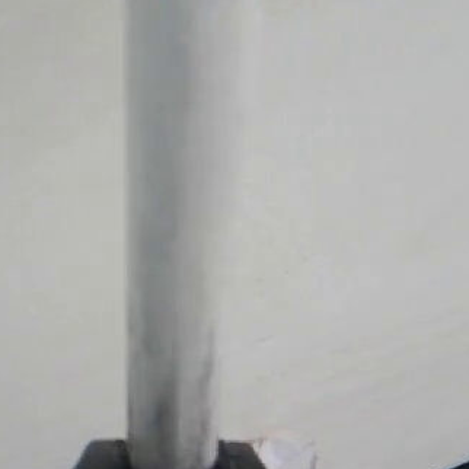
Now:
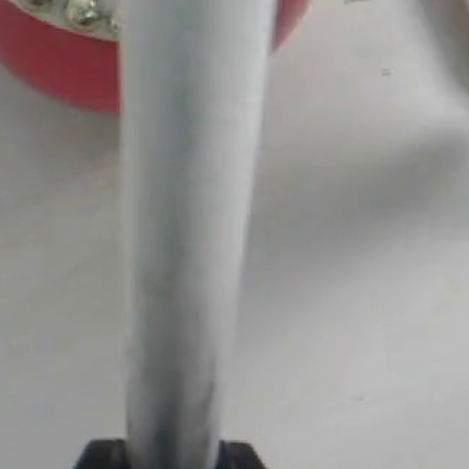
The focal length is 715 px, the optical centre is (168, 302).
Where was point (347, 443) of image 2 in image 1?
out of view
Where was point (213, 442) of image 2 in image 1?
moved
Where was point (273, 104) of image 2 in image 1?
out of view
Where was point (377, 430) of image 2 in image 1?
out of view
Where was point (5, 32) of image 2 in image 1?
out of view
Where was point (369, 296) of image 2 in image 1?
out of view
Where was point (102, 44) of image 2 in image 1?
out of view
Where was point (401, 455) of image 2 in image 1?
out of view
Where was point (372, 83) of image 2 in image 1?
out of view
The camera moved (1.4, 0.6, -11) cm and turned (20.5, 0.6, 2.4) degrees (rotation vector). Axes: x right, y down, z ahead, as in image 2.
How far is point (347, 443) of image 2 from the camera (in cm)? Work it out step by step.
Same point in image 1: out of view, so can't triangulate
Estimated depth ≈ 30.4 cm
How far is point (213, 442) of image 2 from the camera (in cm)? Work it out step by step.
Same point in image 1: it moved, so can't triangulate
Estimated depth ≈ 10.4 cm
